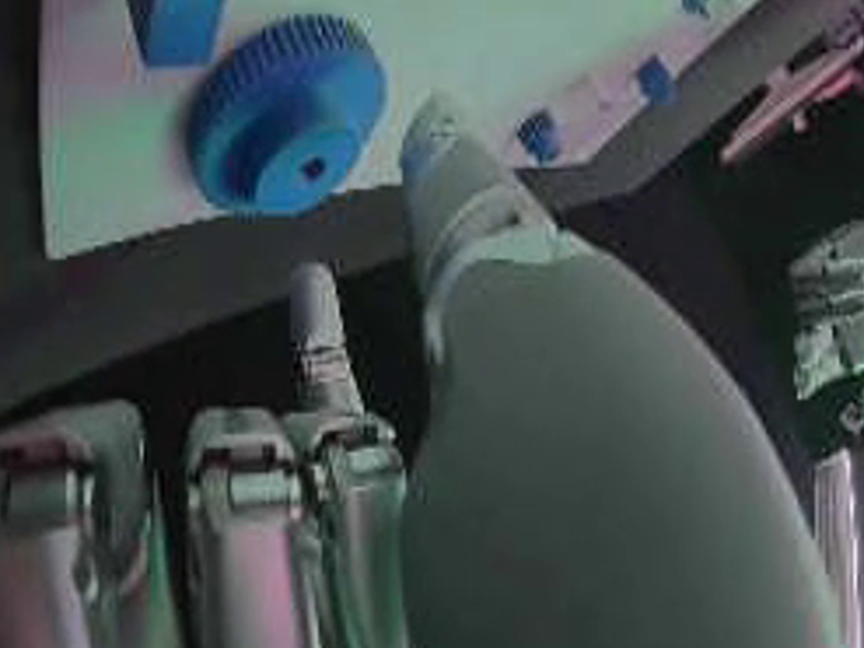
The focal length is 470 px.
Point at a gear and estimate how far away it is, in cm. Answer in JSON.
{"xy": [288, 113], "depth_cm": 11.0}
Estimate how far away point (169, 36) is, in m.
0.060
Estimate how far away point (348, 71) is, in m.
0.117
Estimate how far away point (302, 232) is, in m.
0.232
